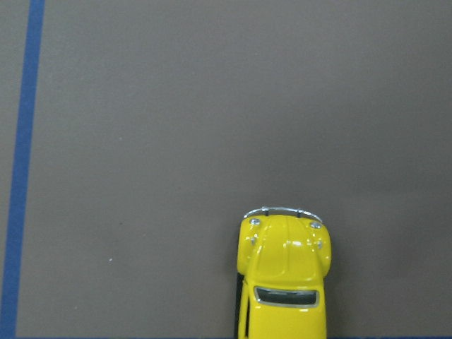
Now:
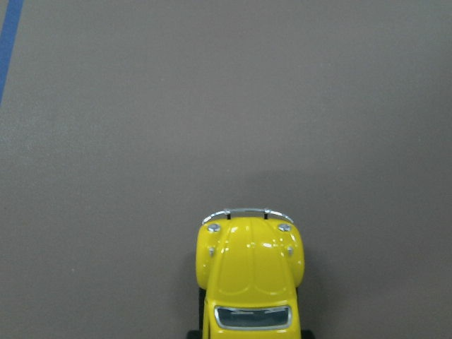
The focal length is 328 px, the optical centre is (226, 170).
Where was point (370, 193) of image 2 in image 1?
[390, 75]
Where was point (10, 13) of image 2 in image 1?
out of view
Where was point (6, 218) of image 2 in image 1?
[59, 96]
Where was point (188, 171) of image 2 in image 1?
[218, 55]
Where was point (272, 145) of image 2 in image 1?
[298, 31]
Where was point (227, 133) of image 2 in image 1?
[254, 18]
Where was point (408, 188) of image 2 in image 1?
[428, 72]
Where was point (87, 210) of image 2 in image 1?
[129, 89]
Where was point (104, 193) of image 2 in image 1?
[142, 74]
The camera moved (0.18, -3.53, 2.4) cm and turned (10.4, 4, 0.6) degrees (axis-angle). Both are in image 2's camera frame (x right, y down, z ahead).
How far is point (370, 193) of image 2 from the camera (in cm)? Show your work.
In image 1: (390, 75)
Lens distortion: small
With the camera's turn undone = (390, 75) rotated by (-10.4, -4, -0.6) degrees = (357, 137)
Parallax in y = 137 - 193 = -56 px
Pixels from centre = 137 - 170 = -33 px
Depth = (focal length * move down - pixels from centre * move ahead) / parallax = (328 * (-3.53) - (-33) * 2.4) / (-56) = (-1157.84 - (-79.2)) / (-56) = -1078.64 / (-56) = 19.3 cm
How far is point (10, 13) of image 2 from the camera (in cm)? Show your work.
In image 1: out of view, so can't triangulate
Estimated depth ~ 22.5 cm
